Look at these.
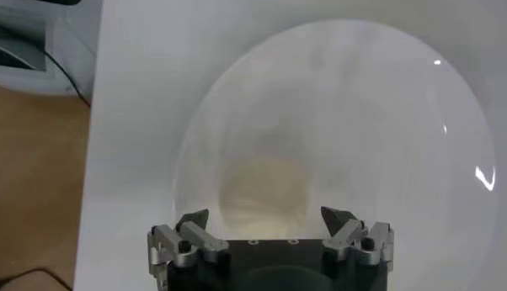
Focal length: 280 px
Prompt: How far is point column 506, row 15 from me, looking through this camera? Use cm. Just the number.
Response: 29.3

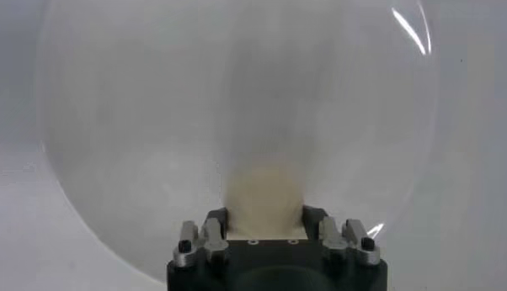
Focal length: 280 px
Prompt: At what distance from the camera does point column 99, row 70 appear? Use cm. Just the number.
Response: 19.9

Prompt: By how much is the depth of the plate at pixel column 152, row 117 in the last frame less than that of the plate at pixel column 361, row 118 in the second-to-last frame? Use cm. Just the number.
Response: 5.2

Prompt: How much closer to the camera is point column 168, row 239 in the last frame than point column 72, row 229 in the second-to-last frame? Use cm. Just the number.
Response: 78.3

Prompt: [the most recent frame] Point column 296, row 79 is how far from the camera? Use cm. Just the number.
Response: 23.8

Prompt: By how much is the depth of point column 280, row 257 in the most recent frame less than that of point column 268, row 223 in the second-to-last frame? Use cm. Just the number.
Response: 11.4

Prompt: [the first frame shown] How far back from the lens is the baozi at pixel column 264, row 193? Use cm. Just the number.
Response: 26.0

